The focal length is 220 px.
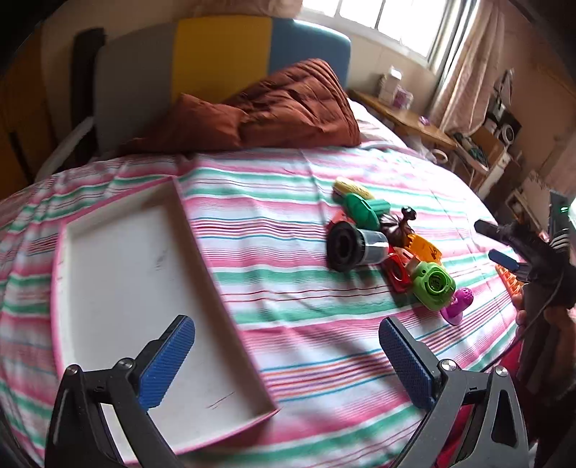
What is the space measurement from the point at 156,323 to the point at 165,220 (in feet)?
0.442

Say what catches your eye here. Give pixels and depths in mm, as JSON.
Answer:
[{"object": "brown quilt", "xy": [273, 107], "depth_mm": 384}, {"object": "black-and-silver cylinder", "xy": [355, 247], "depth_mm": 235}, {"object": "purple shower-head toy", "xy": [459, 304], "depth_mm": 229}]

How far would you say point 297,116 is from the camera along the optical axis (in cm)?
38.3

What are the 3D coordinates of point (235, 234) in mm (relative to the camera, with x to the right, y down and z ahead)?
(-61, -21, 261)

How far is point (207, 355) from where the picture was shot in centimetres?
17.3

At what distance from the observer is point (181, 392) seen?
14.8 cm

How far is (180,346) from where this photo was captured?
0.090 metres

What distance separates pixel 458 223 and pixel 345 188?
32.0 cm

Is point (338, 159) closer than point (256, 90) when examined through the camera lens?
Yes

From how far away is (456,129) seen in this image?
1149 millimetres

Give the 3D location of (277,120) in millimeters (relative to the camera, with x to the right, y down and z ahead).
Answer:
(-16, -248, 366)

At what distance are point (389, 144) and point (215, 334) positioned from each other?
633 mm

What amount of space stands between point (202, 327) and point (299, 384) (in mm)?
103

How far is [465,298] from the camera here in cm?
22.3

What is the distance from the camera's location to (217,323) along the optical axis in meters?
0.192

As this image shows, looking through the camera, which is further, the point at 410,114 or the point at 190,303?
the point at 410,114

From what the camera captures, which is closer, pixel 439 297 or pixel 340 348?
pixel 340 348

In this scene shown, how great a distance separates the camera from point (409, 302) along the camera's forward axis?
0.827 feet
